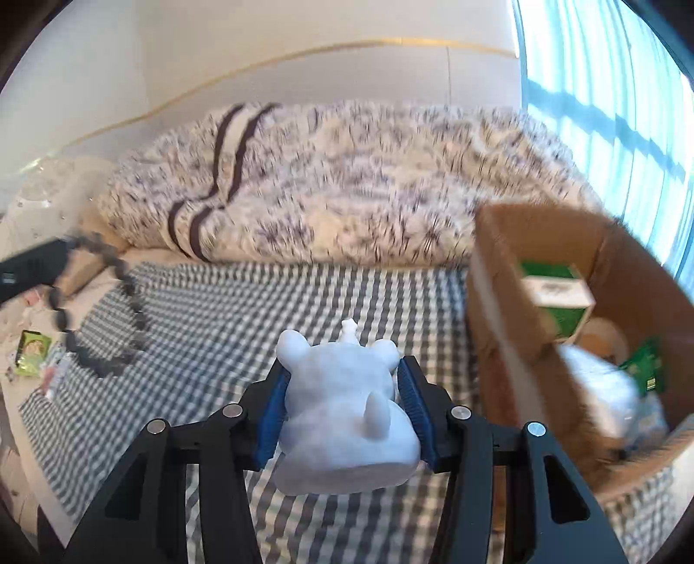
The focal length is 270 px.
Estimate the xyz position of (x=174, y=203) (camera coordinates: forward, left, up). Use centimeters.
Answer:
(52.8, 42.0, 21.3)

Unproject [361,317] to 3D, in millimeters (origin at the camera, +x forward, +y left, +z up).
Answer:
(358, -20, -35)

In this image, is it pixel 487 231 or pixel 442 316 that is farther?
pixel 442 316

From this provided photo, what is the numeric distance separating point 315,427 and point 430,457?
0.120 ft

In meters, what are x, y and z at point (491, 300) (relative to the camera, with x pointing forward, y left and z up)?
(0.198, -0.119, -0.007)

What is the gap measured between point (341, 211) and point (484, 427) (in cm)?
42.4

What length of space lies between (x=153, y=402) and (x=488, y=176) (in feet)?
2.21

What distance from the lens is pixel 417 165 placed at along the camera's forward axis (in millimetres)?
519

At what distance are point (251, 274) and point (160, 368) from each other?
23.2 cm

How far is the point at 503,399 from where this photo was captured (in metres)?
0.17

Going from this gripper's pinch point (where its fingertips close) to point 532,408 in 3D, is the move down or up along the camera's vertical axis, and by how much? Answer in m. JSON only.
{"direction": "down", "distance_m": 0.034}

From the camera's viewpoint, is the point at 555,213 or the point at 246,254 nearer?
the point at 555,213

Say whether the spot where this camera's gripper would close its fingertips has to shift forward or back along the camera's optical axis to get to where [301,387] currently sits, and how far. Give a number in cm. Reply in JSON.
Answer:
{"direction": "back", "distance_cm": 3.8}

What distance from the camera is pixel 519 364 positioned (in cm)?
14.3

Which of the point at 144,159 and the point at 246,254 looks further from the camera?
the point at 144,159

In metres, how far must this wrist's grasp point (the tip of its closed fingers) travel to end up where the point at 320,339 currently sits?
0.21

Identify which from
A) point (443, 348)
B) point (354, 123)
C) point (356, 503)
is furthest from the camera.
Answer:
point (354, 123)

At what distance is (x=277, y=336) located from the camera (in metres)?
0.35

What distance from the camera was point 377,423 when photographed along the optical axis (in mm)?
70

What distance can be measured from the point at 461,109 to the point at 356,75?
22.28 inches

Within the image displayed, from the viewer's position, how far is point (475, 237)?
9.79 inches

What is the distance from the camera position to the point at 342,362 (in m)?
0.10

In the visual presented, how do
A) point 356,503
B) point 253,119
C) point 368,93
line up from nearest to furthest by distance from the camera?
point 356,503
point 253,119
point 368,93

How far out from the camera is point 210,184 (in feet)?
2.28

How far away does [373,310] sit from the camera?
0.36 m

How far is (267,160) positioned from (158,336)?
53.4cm

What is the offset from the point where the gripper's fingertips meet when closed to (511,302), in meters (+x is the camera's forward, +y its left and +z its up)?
(0.026, -0.109, 0.029)
